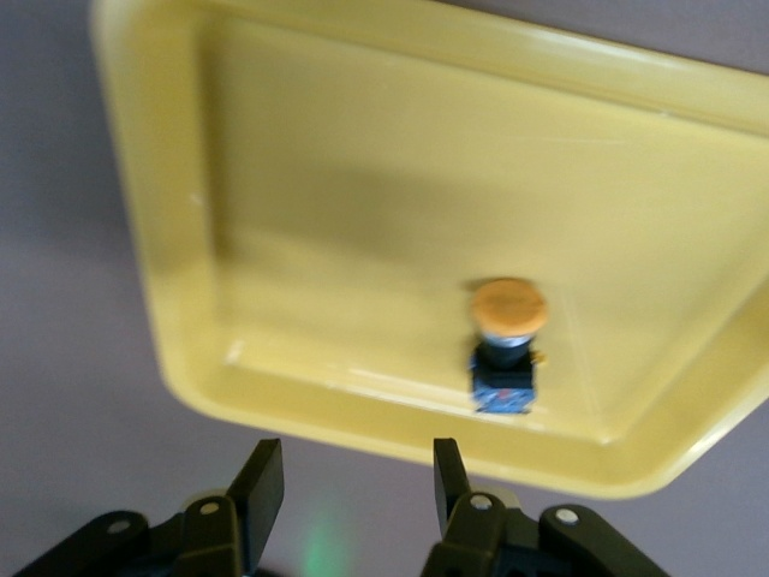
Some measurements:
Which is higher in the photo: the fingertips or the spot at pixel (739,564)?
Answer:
The fingertips.
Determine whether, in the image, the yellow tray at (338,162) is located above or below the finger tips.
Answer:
Above.
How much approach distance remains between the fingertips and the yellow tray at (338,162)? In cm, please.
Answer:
Around 6.9 centimeters.
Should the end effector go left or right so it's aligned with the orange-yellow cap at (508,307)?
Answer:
Right.
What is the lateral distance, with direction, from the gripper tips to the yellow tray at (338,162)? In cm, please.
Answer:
1.2 centimeters to the left.
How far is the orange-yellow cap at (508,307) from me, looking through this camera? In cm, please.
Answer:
Around 23.5 centimeters.
